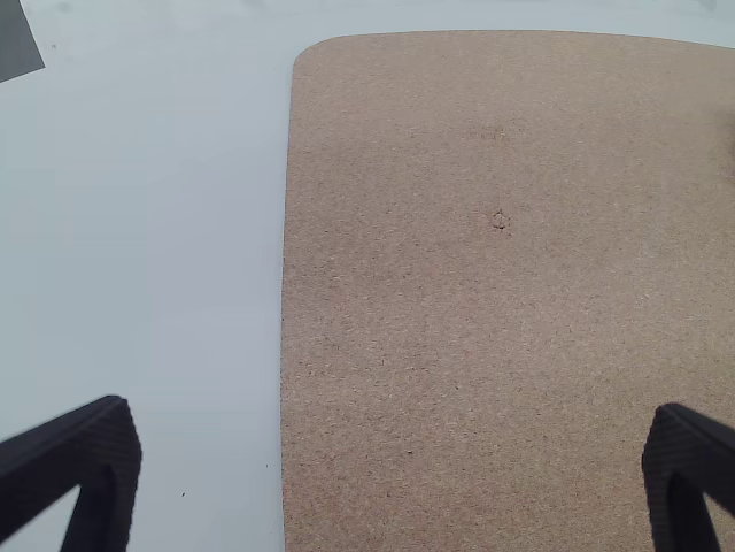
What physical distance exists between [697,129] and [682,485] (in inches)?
15.07

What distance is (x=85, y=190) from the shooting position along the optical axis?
37.6cm

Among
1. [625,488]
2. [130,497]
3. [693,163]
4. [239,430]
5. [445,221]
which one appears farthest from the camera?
[693,163]

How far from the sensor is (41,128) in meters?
0.414

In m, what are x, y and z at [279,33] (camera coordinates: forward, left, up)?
(0.457, 0.092, 0.199)

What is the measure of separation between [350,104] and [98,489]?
1.172 feet

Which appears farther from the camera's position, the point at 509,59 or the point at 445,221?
the point at 509,59

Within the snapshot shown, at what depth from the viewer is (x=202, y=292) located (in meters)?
0.333

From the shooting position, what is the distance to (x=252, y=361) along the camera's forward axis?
31.1 centimetres

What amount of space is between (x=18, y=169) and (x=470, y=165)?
13.10 inches

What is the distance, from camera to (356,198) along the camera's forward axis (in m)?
0.363

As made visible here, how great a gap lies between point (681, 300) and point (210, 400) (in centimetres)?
25.8

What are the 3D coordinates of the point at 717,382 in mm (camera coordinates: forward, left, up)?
(297, -173, -51)

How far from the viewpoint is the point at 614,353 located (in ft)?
1.012

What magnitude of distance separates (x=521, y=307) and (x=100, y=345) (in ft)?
0.756

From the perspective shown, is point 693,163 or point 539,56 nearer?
point 693,163

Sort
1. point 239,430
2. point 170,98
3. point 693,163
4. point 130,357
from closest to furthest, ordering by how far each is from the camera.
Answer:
point 239,430 < point 130,357 < point 693,163 < point 170,98

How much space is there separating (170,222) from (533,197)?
0.216 m

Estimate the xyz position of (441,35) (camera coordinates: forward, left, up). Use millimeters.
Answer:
(449, -35, 192)

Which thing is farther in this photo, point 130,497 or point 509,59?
point 509,59

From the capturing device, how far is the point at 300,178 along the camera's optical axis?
1.223ft

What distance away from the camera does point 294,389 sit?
0.302 m

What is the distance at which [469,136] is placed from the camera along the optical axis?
0.389 metres
